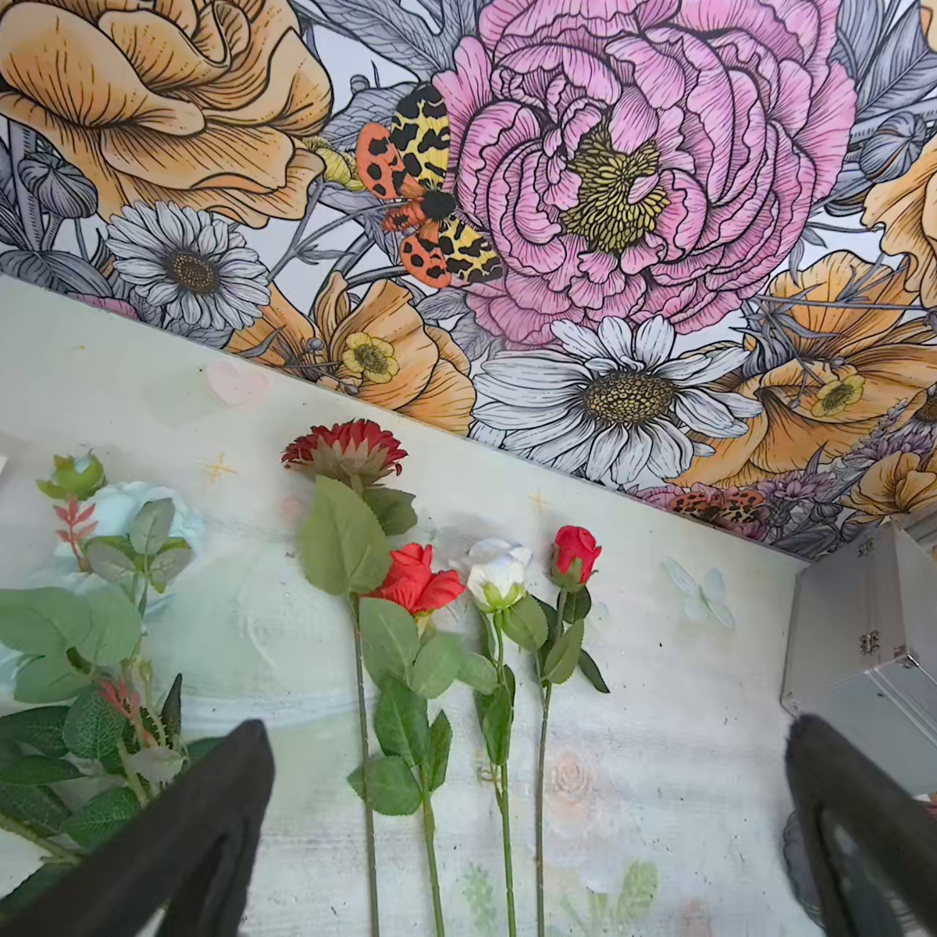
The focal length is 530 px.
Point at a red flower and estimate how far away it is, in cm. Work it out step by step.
Position in the image: (415, 587)
Edges: (391, 567), (455, 598)
Span in the image = √((455 − 391)² + (598 − 567)²) = 71 px
Real span ≈ 5.6 cm
Distance from the camera = focal length × real span ÷ span in the image = 530 × 5.6 ÷ 71 = 41.8 cm
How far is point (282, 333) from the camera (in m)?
0.522
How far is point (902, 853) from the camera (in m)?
0.068
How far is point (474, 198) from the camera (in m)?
0.438
